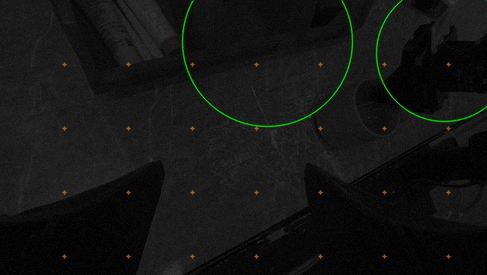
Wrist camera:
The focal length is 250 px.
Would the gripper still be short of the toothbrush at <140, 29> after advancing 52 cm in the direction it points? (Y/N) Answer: N.
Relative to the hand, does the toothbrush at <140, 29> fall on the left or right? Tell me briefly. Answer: Compared with the jaws, the toothbrush at <140, 29> is off to the left.
